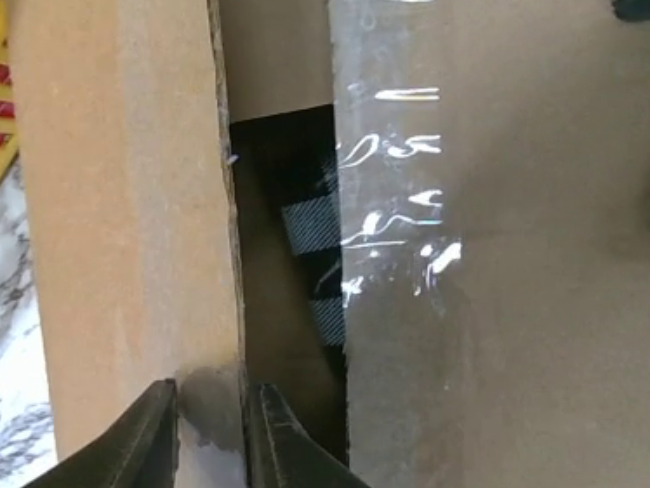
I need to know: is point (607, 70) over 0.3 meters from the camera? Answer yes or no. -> no
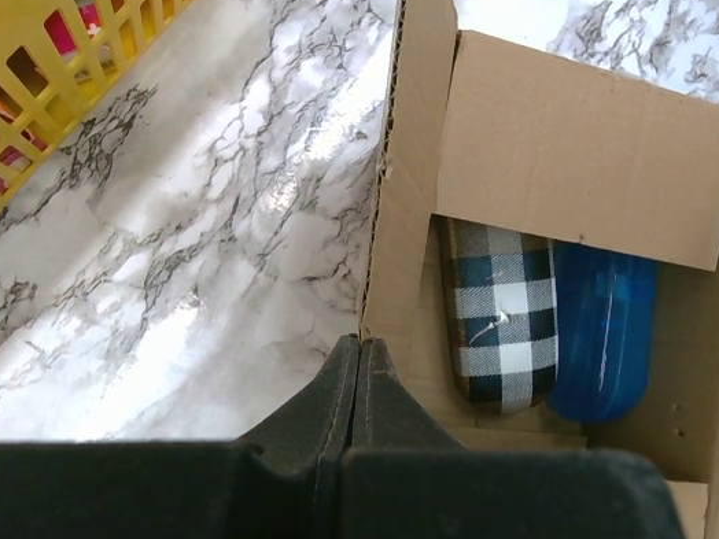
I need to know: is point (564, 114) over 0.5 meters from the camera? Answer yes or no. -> no
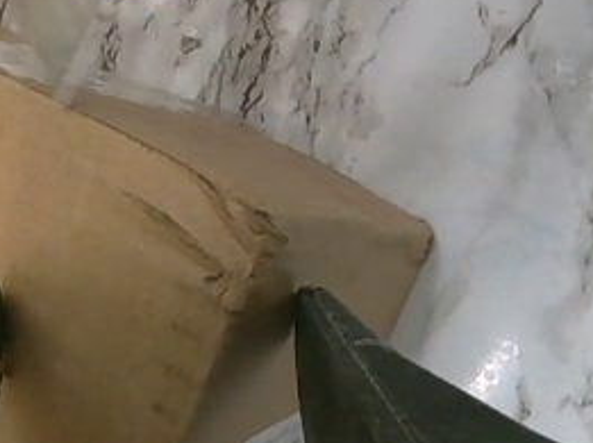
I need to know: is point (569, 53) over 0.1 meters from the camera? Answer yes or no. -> yes
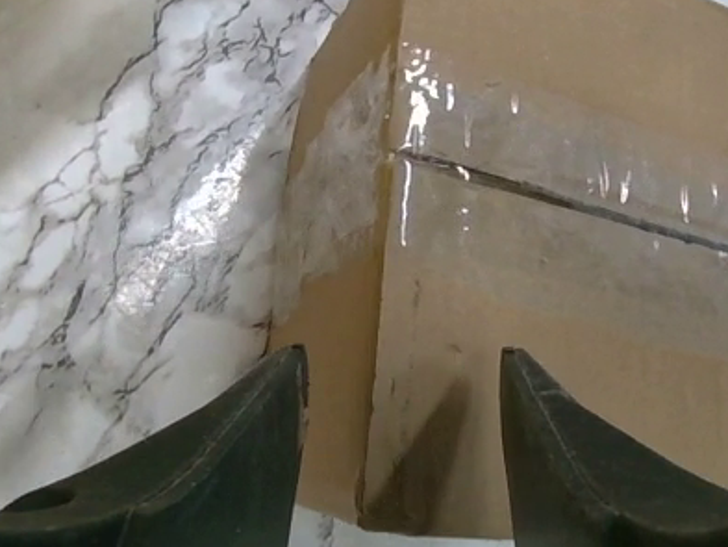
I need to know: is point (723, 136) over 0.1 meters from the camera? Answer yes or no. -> yes
